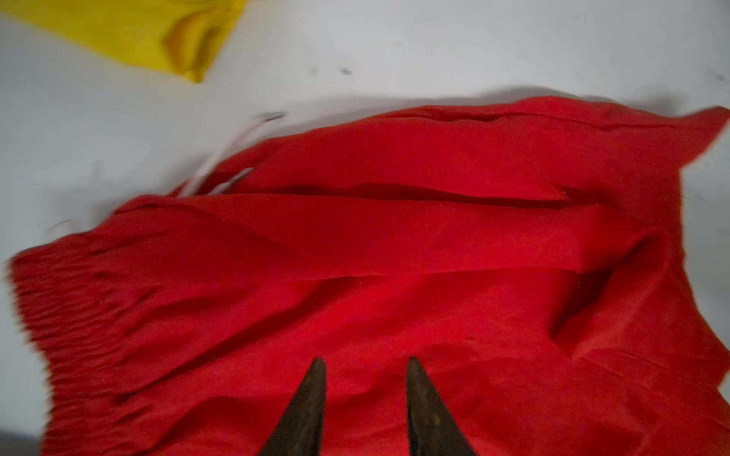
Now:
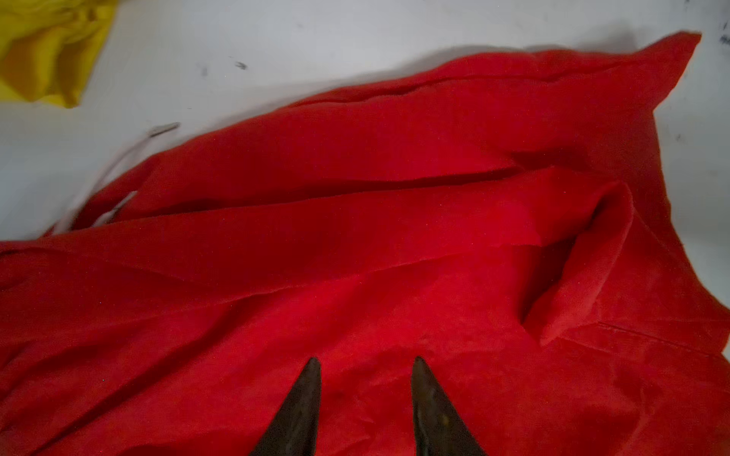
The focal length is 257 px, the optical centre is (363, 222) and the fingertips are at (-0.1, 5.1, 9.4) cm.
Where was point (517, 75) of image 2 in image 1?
[577, 120]
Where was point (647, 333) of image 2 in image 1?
[658, 363]
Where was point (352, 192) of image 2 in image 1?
[434, 200]
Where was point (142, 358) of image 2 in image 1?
[247, 317]
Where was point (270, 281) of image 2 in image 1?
[358, 266]
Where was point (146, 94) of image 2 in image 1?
[261, 82]
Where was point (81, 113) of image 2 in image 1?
[204, 89]
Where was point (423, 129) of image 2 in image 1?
[499, 155]
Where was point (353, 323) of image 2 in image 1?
[415, 315]
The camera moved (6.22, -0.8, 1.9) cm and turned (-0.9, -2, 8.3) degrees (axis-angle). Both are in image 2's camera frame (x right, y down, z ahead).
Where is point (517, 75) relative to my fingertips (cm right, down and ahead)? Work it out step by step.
Match in image 1: (577, 120)
Lens distortion: small
Without the rotation = (577, 120) rotated by (0.9, 2, -8.3) degrees = (576, 81)
Parallax in x = 576 − 517 = 59 px
Pixels from centre = 576 − 363 = 213 px
Depth = (focal length × move right − pixels from centre × move ahead) ÷ parallax = (257 × 6.22 − 213 × 1.9) ÷ 59 = (1598.54 − 404.7) ÷ 59 = 1193.84 ÷ 59 = 20.2 cm
Right of the camera ≈ 12.1 cm
Down from the camera ≈ -10.8 cm
From the fingertips = (right, down, depth) − fingertips = (12.1, -10.8, 20.2) − (-0.1, 5.1, 9.4) = (12.2, -15.9, 10.8) cm
Between the fingers? no
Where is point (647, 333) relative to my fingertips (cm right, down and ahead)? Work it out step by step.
Match in image 1: (658, 363)
Lens distortion: small
Without the rotation = (658, 363) rotated by (0.9, 2, -8.3) degrees = (695, 318)
Parallax in x = 695 − 647 = 48 px
Pixels from centre = 695 − 363 = 332 px
Depth = (focal length × move right − pixels from centre × move ahead) ÷ parallax = (257 × 6.22 − 332 × 1.9) ÷ 48 = (1598.54 − 630.8) ÷ 48 = 967.74 ÷ 48 = 20.2 cm
Right of the camera ≈ 22.4 cm
Down from the camera ≈ 8.2 cm
From the fingertips = (right, down, depth) − fingertips = (22.4, 8.2, 20.2) − (-0.1, 5.1, 9.4) = (22.5, 3.1, 10.8) cm
Between the fingers? no
